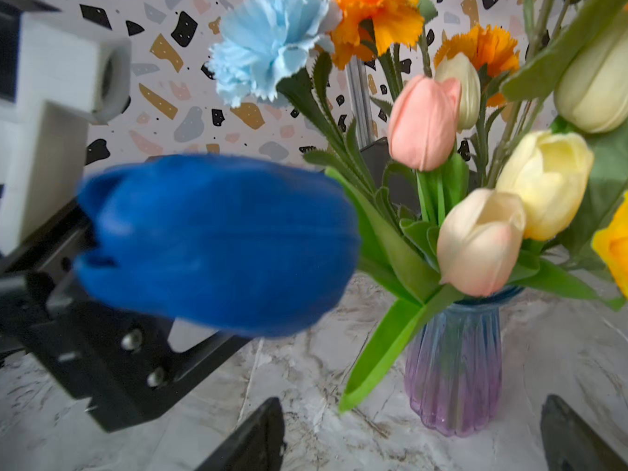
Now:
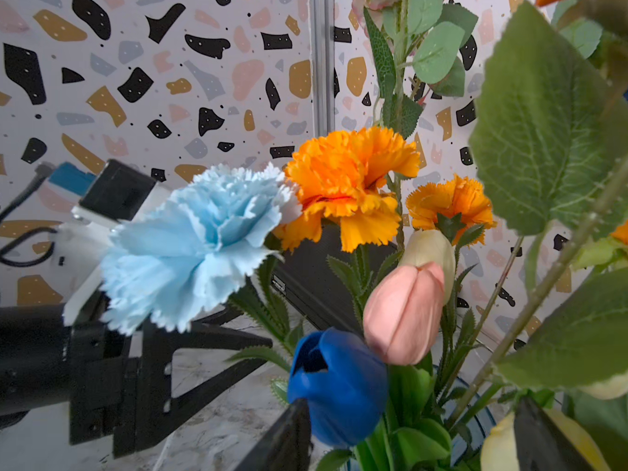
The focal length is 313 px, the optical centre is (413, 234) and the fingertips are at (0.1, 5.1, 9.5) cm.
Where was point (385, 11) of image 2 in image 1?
out of view
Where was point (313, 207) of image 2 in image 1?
[349, 5]
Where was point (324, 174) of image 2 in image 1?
out of view
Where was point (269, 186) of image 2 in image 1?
out of view
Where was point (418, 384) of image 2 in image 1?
[452, 178]
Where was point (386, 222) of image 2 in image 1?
[411, 24]
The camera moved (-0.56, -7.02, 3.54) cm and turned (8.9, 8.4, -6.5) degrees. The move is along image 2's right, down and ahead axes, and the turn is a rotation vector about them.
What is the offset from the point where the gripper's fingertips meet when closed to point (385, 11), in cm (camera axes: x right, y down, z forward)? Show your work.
In image 1: out of view, so can't triangulate
Depth ≈ 20.9 cm
Right of the camera ≈ -1.9 cm
Down from the camera ≈ -13.8 cm
Offset = (right, down, depth) - fingertips = (-1.9, -13.8, 20.9) - (0.1, 5.1, 9.5) = (-2.0, -18.9, 11.4) cm
Is that point where the fingertips would close? no
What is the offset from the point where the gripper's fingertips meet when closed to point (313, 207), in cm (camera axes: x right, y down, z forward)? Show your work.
In image 1: (349, 5)
Lens distortion: small, but non-square pixels can throw off triangulation
Depth ≈ 12.2 cm
Right of the camera = (x - centre x) · depth / focal length = (313 - 413) · 12.2 / 313 = -3.9 cm
Down from the camera = (y - centre y) · depth / focal length = (207 - 234) · 12.2 / 313 = -1.1 cm
Offset = (right, down, depth) - fingertips = (-3.9, -1.1, 12.2) - (0.1, 5.1, 9.5) = (-4.0, -6.2, 2.7) cm
Is that point where the fingertips would close? no
